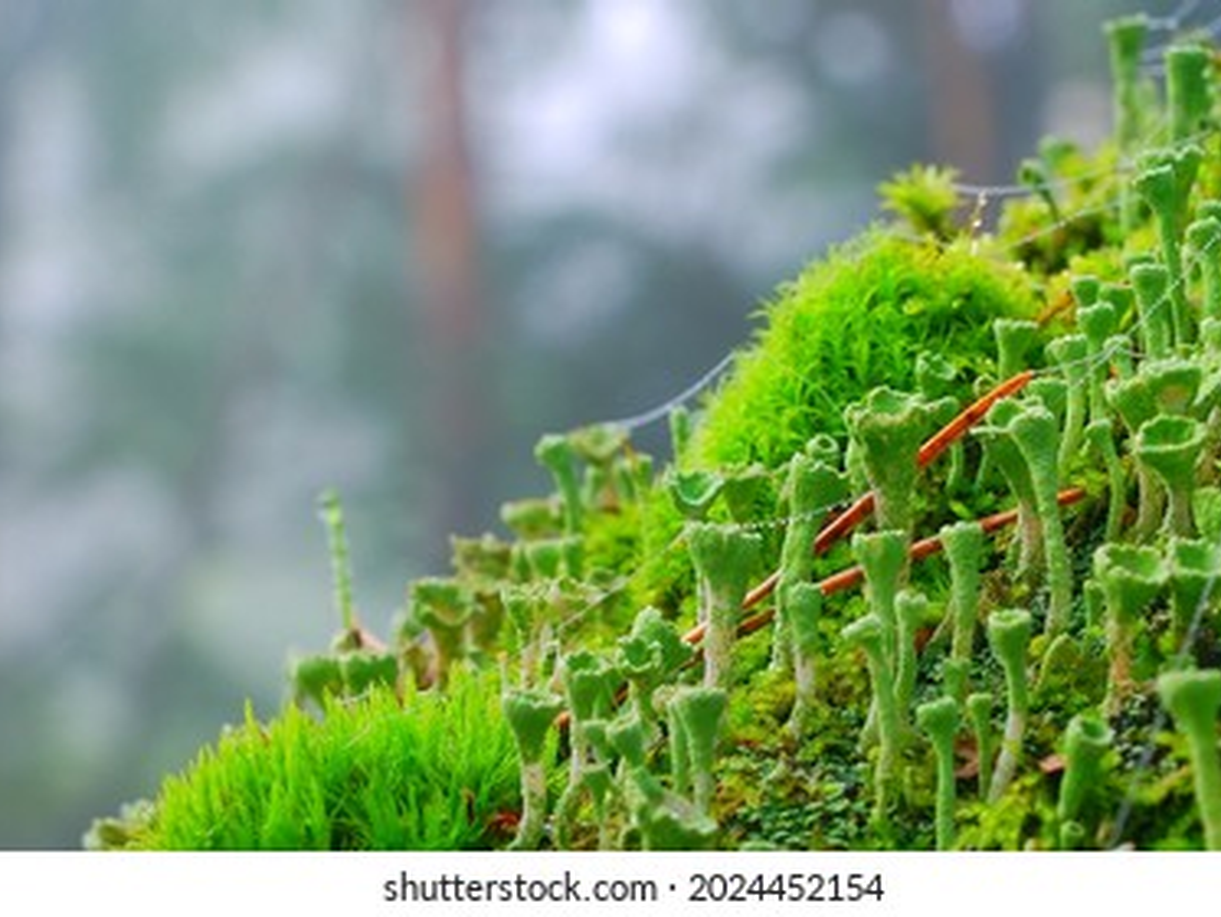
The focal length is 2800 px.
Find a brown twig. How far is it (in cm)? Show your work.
Pixel: (918, 463)
Edges: (744, 607), (1029, 371)
Size in pixels = sqrt((1029 - 744)^2 + (607 - 371)^2) = 370 px
Real size ≈ 3.4 cm
Distance from the camera = focal length * real size / size in pixels = 2800 * 3.4 / 370 = 25.7 cm
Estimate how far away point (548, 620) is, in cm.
27.3
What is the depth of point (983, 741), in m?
0.228
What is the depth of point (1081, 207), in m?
0.319
